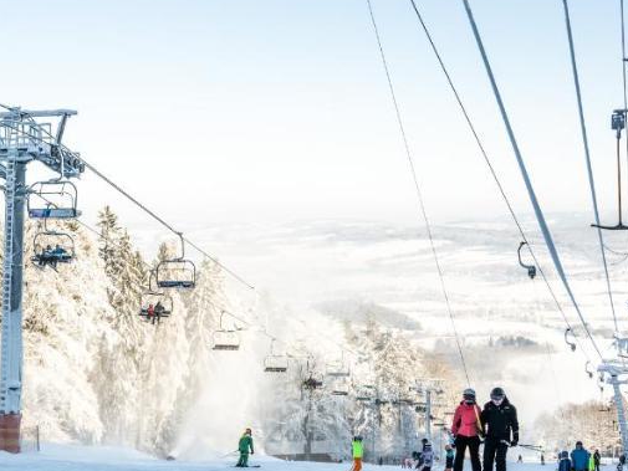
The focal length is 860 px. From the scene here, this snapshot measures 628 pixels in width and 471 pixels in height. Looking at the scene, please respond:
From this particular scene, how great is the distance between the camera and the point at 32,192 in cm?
2392

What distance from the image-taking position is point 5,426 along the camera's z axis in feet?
70.9

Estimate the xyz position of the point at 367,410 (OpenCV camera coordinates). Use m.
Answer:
(4.48, 15.50, 76.48)

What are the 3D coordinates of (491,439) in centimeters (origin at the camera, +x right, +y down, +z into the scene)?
(308, 360, 1547)

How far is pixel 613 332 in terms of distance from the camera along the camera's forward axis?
79.8 ft

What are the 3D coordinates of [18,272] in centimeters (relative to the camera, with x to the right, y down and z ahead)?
(-824, 104, 2324)

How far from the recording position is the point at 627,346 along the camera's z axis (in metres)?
25.5

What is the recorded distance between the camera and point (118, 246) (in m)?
57.6

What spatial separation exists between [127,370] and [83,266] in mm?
9016

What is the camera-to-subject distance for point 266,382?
248 feet

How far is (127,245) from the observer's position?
58.5 meters

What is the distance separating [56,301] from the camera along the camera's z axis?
4573cm

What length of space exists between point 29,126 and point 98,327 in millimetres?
27390

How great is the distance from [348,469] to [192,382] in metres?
34.7

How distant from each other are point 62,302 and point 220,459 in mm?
12650

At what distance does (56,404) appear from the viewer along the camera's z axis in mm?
44089
